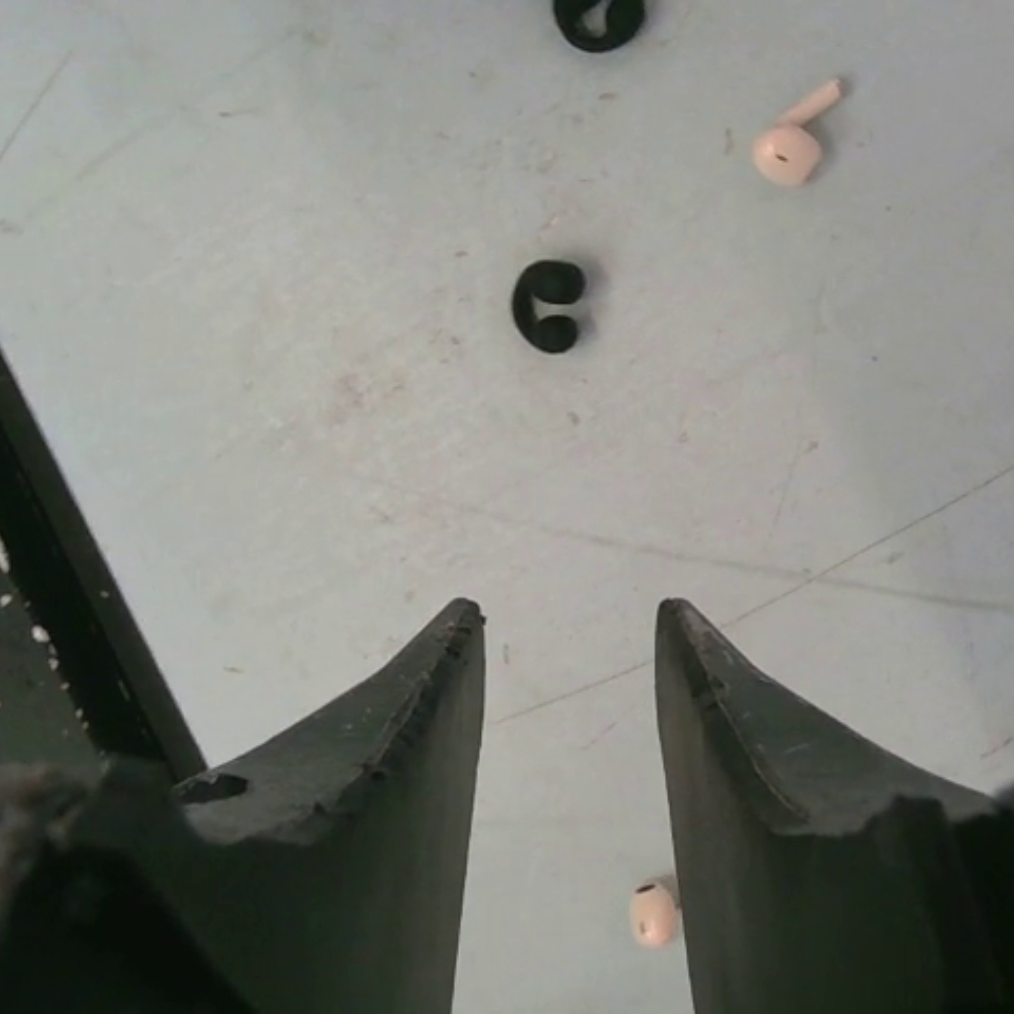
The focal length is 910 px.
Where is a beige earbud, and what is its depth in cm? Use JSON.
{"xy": [651, 903], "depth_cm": 27.8}
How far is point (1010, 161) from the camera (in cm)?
24.3
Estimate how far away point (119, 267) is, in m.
0.30
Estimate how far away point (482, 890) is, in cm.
29.2
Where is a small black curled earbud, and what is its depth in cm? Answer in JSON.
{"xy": [552, 284], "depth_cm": 26.3}
